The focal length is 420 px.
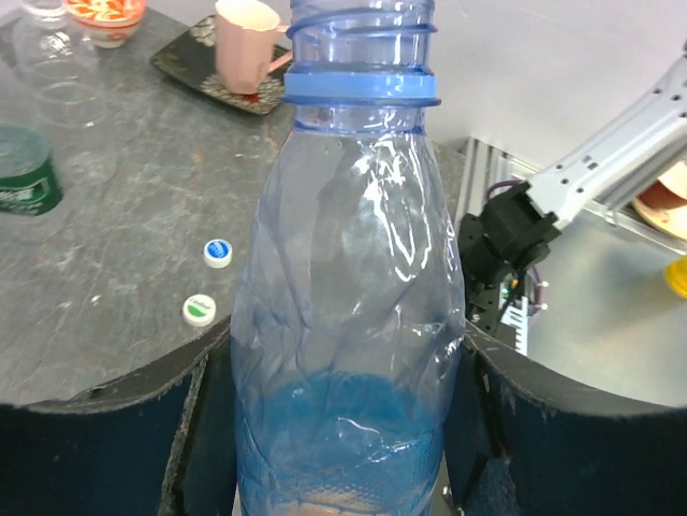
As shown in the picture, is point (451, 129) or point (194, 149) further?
point (451, 129)

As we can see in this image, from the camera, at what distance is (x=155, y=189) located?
1.674 feet

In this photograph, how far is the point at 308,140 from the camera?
0.08 m

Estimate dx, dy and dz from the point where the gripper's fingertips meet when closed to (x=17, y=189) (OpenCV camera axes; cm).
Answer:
(-28.7, -7.9, 21.2)

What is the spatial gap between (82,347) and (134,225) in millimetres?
149

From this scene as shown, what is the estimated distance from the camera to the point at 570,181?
44.4 centimetres

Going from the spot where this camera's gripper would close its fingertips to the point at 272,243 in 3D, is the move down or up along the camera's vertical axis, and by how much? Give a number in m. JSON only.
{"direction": "up", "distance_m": 0.022}

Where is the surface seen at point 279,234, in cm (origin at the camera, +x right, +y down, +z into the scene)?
(-1.4, -0.5, 8.4)

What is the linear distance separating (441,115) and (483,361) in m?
0.75

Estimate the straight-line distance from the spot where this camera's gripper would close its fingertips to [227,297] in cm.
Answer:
34.1

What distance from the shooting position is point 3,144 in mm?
334

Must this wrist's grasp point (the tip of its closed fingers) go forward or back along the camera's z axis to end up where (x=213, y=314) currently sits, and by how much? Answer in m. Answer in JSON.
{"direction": "forward", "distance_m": 0.286}

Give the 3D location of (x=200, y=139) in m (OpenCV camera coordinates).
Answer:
(-0.207, -0.166, 0.577)

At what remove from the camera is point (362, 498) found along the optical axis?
0.08m

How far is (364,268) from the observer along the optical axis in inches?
3.15

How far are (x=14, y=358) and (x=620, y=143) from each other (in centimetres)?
60.9

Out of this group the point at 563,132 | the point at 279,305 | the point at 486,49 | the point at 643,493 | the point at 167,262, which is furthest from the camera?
the point at 563,132

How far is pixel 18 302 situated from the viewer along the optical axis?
1.293 feet

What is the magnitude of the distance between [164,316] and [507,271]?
41.0 centimetres

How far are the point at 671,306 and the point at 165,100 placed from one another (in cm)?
85.6

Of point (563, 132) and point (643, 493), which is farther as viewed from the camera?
point (563, 132)

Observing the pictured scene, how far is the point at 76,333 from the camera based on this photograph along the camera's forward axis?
395mm

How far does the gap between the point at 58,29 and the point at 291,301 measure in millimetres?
412

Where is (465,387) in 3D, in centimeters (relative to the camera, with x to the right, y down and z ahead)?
(2.2, 2.4, 7.8)

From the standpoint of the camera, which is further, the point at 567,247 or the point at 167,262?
the point at 567,247

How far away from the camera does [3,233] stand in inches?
16.74

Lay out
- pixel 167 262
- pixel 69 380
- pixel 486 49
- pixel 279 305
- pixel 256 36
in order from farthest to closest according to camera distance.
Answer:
pixel 486 49 → pixel 256 36 → pixel 167 262 → pixel 69 380 → pixel 279 305
